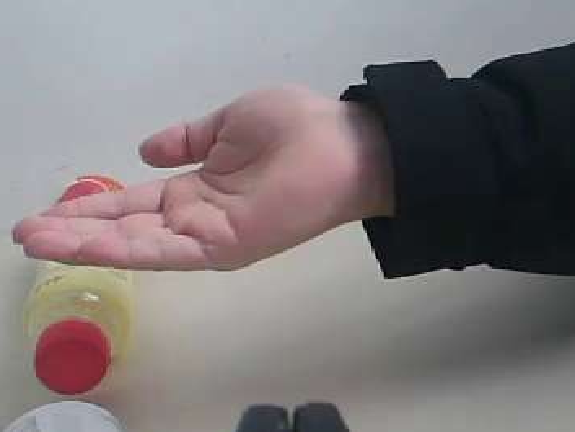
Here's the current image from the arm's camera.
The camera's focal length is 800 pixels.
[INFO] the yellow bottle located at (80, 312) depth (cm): 46.3
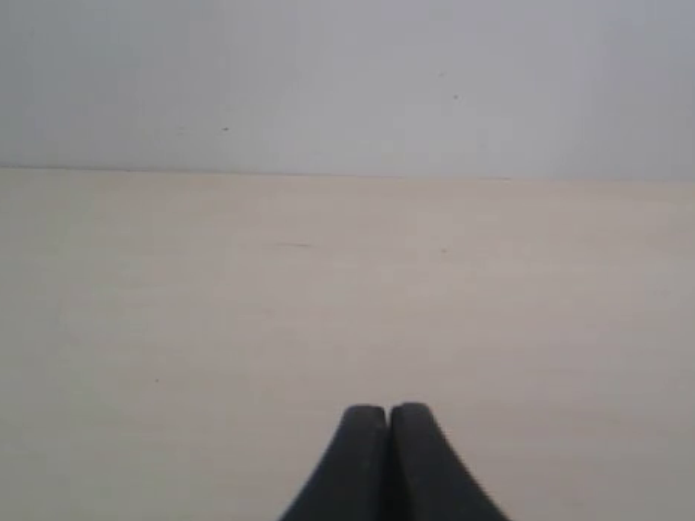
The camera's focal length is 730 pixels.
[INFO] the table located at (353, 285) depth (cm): 53.5
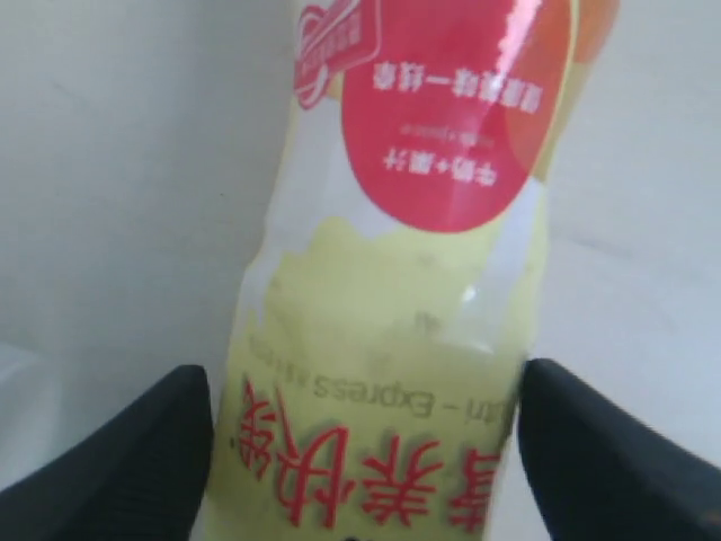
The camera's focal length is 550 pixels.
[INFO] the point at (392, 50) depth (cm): 8.5
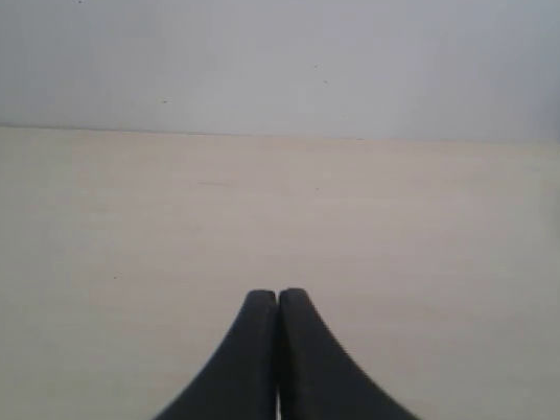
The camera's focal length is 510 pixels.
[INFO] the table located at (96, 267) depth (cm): 44.5
